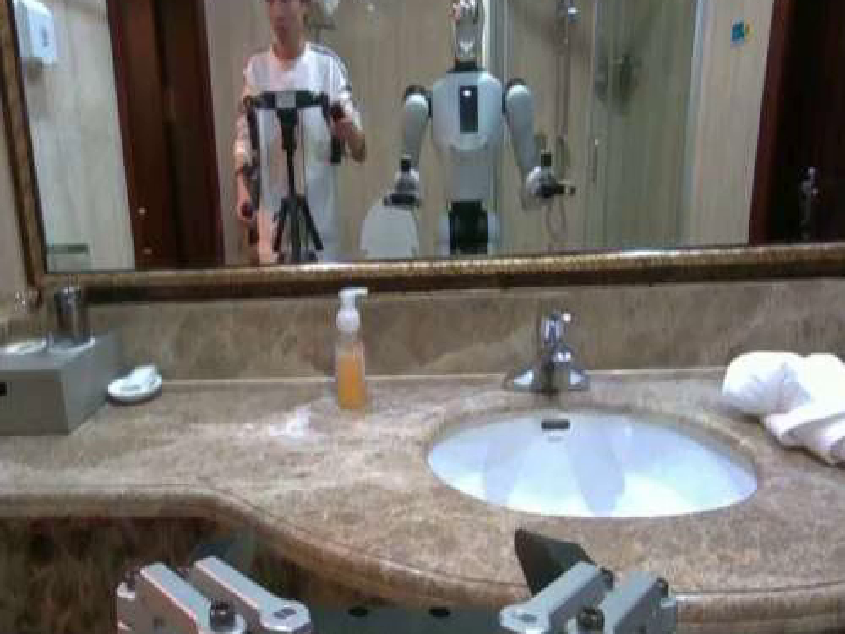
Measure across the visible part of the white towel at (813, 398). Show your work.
Real span ≈ 14.0 cm
Edge pixels: (794, 447), (831, 355)
Span in pixels = sqrt((831 - 794)^2 + (447 - 355)^2) = 99 px
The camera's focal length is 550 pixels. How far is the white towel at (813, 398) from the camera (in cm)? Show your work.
Depth = focal length * real span / span in pixels = 550 * 14.0 / 99 = 77.8 cm
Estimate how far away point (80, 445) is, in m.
0.88
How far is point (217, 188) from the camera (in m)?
2.27
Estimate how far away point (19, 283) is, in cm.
108.8
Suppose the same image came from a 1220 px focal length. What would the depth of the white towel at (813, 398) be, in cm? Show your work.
Depth = focal length * real span / span in pixels = 1220 * 14.0 / 99 = 172.5 cm
